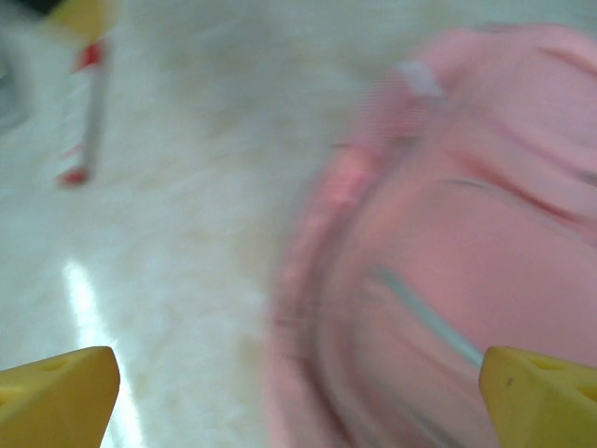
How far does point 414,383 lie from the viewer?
20.0 cm

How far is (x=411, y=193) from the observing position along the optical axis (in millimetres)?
252

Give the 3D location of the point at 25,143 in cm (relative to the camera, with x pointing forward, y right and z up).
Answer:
(30.3, -22.8, 7.1)

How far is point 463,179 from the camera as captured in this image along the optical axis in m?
0.248

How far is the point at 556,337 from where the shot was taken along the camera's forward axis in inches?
8.46

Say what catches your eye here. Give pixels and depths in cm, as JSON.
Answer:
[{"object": "bag", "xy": [466, 243], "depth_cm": 23.4}]

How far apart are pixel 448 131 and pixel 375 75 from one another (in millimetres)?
134

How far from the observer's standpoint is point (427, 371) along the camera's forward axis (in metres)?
0.203

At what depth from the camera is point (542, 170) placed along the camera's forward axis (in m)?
0.251

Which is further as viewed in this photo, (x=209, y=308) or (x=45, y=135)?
(x=45, y=135)

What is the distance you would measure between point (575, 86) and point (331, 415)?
11.75 inches

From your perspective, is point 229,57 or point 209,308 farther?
point 229,57

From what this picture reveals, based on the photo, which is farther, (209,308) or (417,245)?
(209,308)

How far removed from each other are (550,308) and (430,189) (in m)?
0.103

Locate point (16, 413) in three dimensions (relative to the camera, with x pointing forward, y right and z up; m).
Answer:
(0.062, -0.048, -0.032)

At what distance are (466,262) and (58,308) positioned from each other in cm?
28.3

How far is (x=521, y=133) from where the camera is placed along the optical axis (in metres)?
0.259

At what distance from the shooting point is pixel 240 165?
12.32 inches
